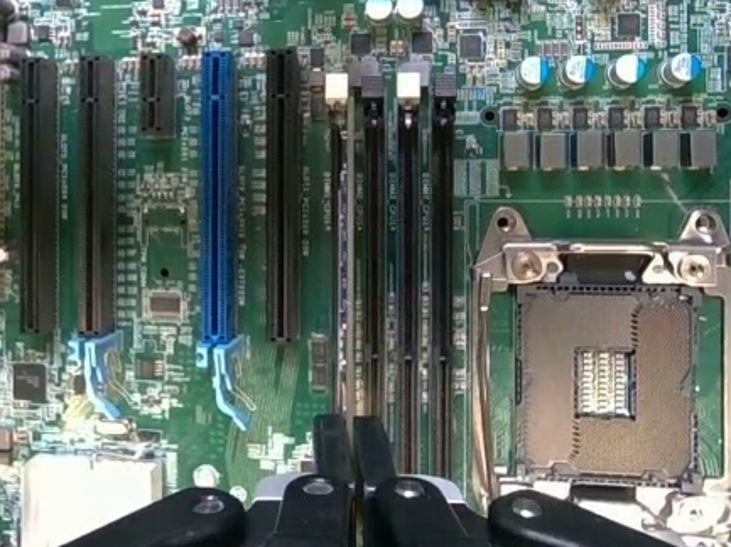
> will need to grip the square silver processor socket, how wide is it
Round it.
Somewhere near 5 centimeters.
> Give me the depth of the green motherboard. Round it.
Estimated at 22 centimeters.
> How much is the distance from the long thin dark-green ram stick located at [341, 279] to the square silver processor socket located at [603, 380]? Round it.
About 8 centimeters, straight-line.
